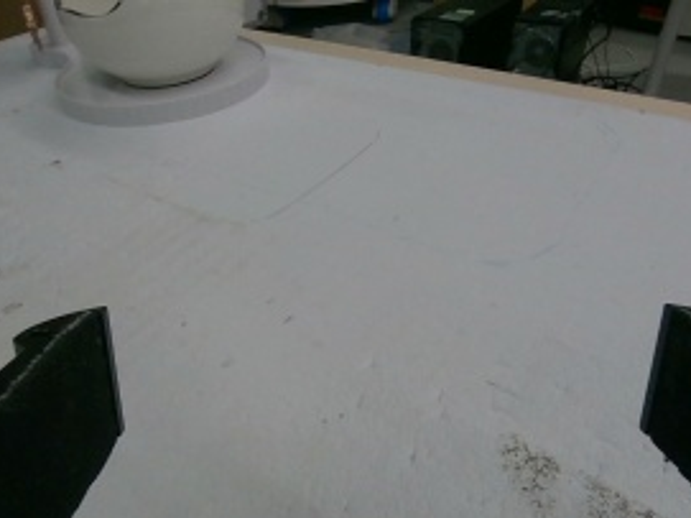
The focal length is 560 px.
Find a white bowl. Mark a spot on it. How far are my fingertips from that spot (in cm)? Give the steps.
Where the fingertips would meet: pixel (364, 337), depth: about 11.2 cm
White bowl: pixel (156, 42), depth: about 36.6 cm
Forward = object depth - fingertip depth = 36.6 - 11.2 = 25.4 cm
Right of the fingertips: about -11.8 cm
Down from the fingertips: about -18.1 cm
Total distance = sqrt(forward^2 + right^2 + down^2) = sqrt(25.4^2 + (-11.8)^2 + (-18.1)^2) = 33.3 cm
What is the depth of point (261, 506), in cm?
17.1
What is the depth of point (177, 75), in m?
0.398
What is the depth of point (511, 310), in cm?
22.8
